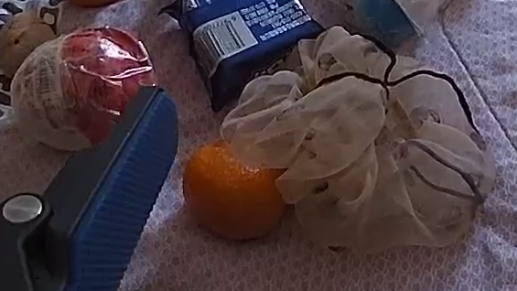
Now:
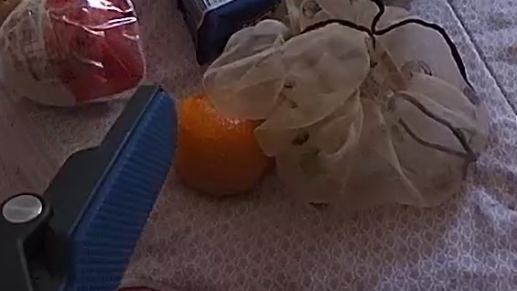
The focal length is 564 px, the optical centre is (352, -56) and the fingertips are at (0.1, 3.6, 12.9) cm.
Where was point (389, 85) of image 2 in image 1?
[400, 133]
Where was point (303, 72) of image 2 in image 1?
[322, 125]
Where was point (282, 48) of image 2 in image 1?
[301, 101]
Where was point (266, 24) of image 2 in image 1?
[282, 75]
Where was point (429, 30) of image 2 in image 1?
[438, 80]
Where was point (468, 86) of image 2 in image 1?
[474, 131]
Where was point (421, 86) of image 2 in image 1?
[431, 133]
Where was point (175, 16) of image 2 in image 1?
[186, 62]
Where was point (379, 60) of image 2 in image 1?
[390, 109]
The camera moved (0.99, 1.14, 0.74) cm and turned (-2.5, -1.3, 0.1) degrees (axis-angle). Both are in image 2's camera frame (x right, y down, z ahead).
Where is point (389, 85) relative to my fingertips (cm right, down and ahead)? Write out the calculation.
Same point in image 1: (400, 133)
Lens distortion: too large to triangulate
Depth by eye ≈ 18.7 cm
Right of the camera = (x - centre x) * depth / focal length = (389 - 352) * 18.7 / 564 = 1.2 cm
Down from the camera = (y - centre y) * depth / focal length = (85 - (-56)) * 18.7 / 564 = 4.7 cm
From the fingertips = (right, down, depth) - fingertips = (1.2, 4.7, 18.7) - (0.1, 3.6, 12.9) = (1.1, 1.1, 5.8) cm
If I closed now, would that point be between the fingertips? no
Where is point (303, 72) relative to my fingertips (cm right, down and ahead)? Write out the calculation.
Same point in image 1: (322, 125)
Lens distortion: small
Without the rotation = (322, 125) rotated by (2.5, 1.3, -0.1) degrees = (335, 98)
Shift in x = 335 - 303 = 32 px
Pixels from centre = 335 - 352 = -17 px
Depth = (focal length * move right - pixels from centre * move ahead) / shift = (564 * 0.99 - (-17) * 0.74) / 32 = (558.36 - (-12.58)) / 32 = 570.94 / 32 = 17.8 cm
Right of the camera = (x - centre x) * depth / focal length = (303 - 352) * 17.8 / 564 = -1.5 cm
Down from the camera = (y - centre y) * depth / focal length = (72 - (-56)) * 17.8 / 564 = 4.0 cm
From the fingertips = (right, down, depth) - fingertips = (-1.5, 4.0, 17.8) - (0.1, 3.6, 12.9) = (-1.6, 0.4, 4.9) cm
If I closed now, would that point be between the fingertips? no
